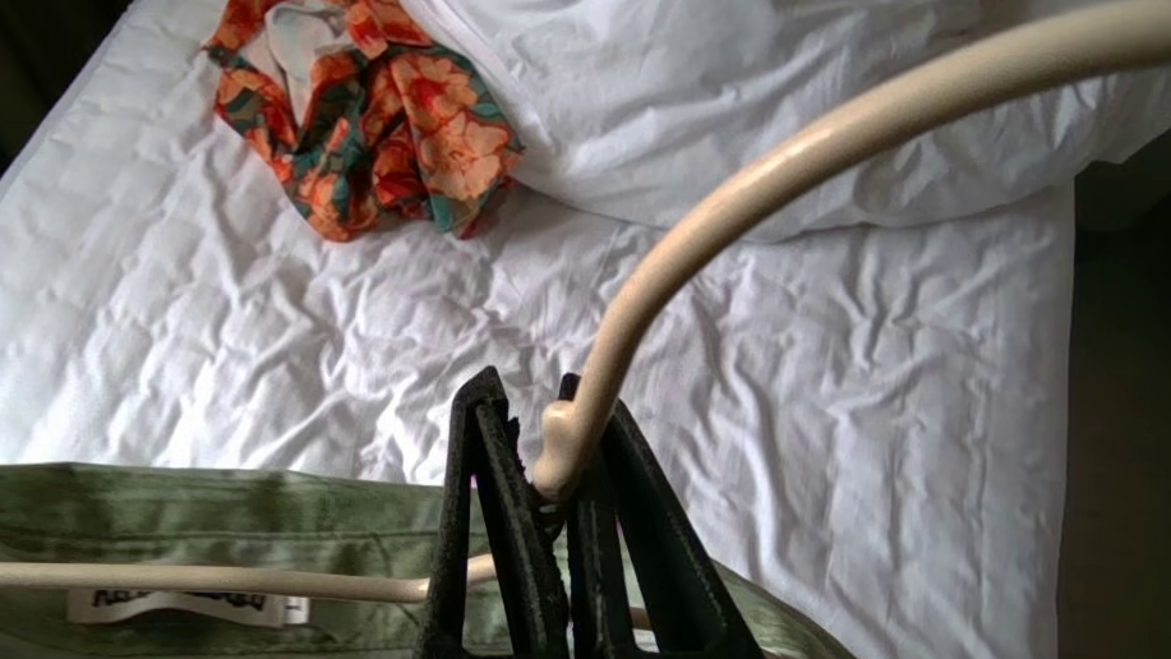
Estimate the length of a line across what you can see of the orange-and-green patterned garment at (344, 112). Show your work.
Actual span ~ 22.5 cm
Edge pixels: (273, 172), (432, 39)
Span in pixels = sqrt((432 - 273)**2 + (172 - 39)**2) = 207 px
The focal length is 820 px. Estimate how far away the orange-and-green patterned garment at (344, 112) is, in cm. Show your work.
Depth = focal length * actual span / span in pixels = 820 * 22.5 / 207 = 89.1 cm
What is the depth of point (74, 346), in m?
0.833
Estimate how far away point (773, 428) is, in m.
0.787
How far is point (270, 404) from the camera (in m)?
0.802
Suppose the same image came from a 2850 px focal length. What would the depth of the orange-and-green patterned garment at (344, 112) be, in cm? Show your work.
Depth = focal length * actual span / span in pixels = 2850 * 22.5 / 207 = 309.8 cm
